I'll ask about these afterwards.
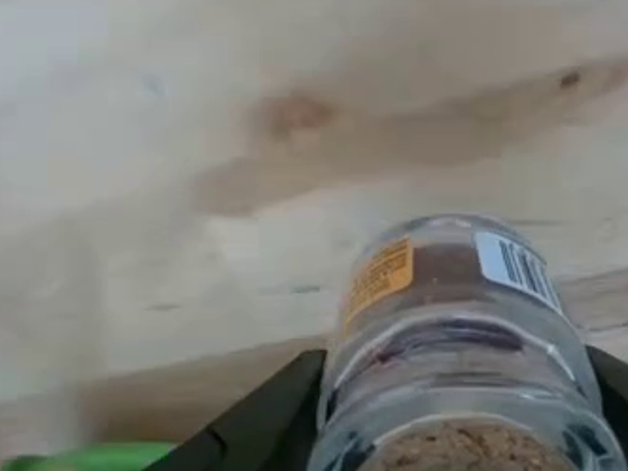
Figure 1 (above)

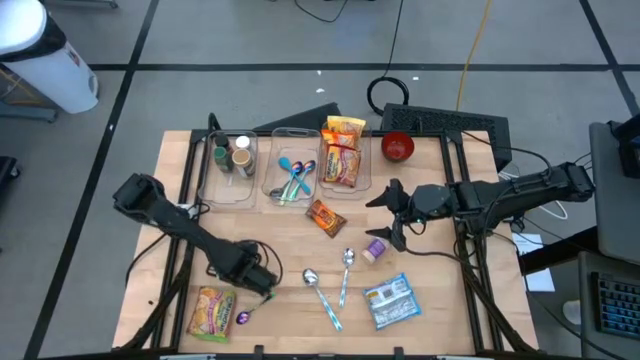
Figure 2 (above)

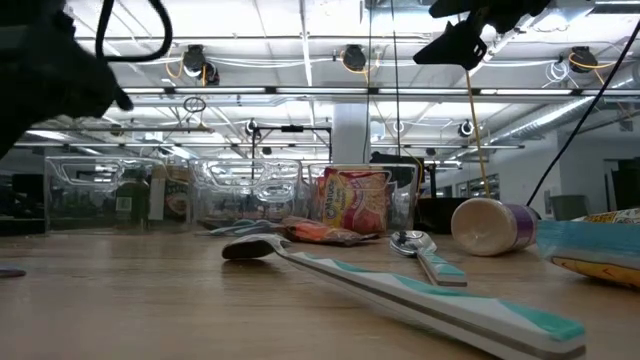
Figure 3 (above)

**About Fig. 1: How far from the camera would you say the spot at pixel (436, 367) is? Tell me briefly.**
76 mm or so.

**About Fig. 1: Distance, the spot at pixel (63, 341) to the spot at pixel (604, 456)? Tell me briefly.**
Looks like 156 mm.

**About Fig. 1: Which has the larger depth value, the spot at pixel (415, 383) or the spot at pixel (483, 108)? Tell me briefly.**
The spot at pixel (483, 108) is further.

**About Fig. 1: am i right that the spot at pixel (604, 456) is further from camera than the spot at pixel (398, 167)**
no

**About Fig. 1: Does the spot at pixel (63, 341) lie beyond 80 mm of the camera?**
yes

